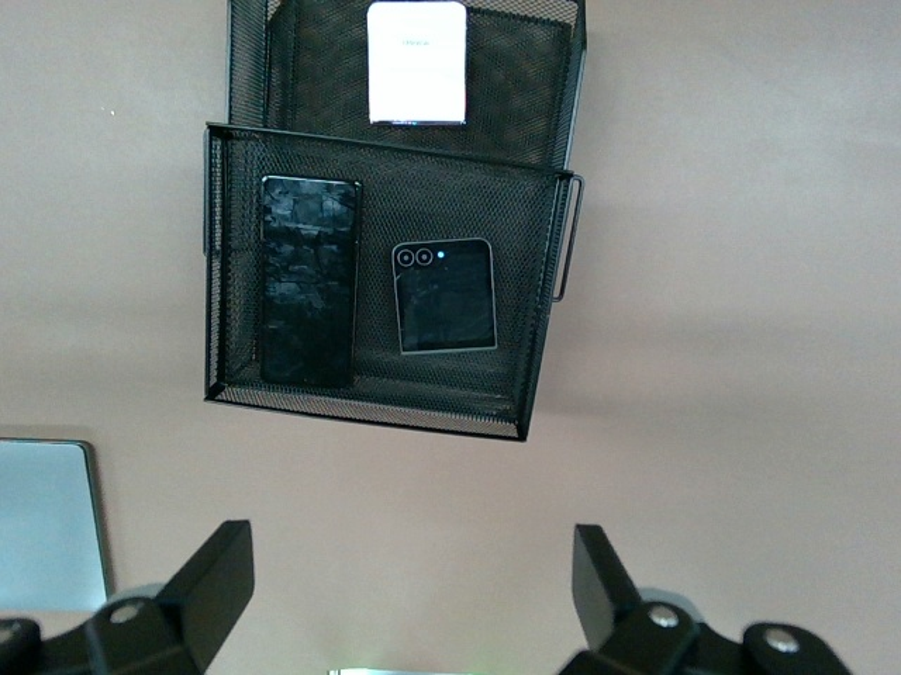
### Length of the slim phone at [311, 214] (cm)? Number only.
15.4

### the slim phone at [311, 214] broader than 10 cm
no

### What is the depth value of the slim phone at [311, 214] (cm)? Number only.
38.5

